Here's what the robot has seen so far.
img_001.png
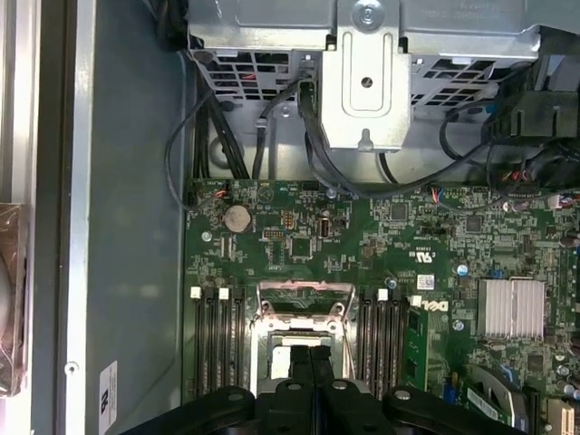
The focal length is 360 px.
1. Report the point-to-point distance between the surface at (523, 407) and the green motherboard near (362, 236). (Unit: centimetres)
14.3 centimeters.
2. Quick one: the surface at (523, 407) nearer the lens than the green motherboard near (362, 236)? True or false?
True.
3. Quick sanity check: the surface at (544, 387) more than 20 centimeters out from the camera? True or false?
True.
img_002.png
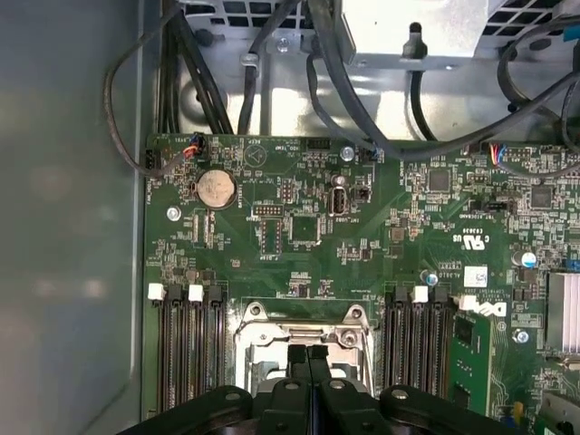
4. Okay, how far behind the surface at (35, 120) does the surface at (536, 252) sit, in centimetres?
8.6 centimeters.
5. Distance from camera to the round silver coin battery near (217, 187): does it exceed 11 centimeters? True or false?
True.
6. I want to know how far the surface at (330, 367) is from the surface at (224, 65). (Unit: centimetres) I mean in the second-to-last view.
18.0 centimeters.
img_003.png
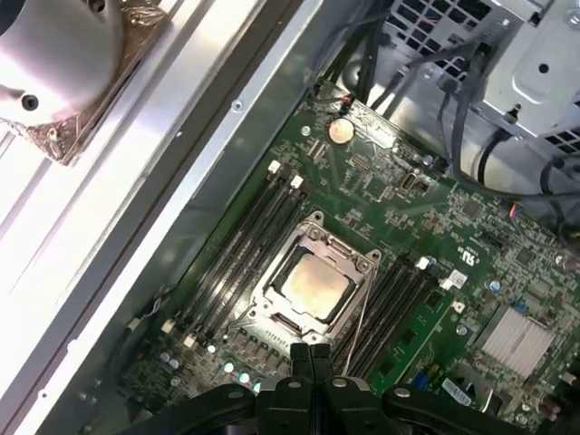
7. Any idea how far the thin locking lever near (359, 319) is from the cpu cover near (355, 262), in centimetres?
4.6 centimeters.
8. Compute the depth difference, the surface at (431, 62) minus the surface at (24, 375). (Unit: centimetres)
15.3 centimeters.
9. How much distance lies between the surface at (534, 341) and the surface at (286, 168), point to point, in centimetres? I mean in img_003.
23.6 centimeters.
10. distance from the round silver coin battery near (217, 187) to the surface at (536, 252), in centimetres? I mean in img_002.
18.0 centimeters.
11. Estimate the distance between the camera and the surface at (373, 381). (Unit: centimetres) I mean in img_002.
19.8 centimeters.
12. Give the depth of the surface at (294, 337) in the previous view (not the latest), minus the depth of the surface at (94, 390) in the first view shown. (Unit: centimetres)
4.0 centimeters.
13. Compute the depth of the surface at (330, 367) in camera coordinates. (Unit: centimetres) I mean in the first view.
13.1 centimeters.
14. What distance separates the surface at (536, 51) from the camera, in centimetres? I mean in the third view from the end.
19.6 centimeters.
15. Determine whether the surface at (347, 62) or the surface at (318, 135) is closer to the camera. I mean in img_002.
The surface at (347, 62).
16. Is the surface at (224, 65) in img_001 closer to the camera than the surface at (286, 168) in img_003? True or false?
True.
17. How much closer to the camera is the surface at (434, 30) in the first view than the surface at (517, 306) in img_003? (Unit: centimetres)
9.0 centimeters.
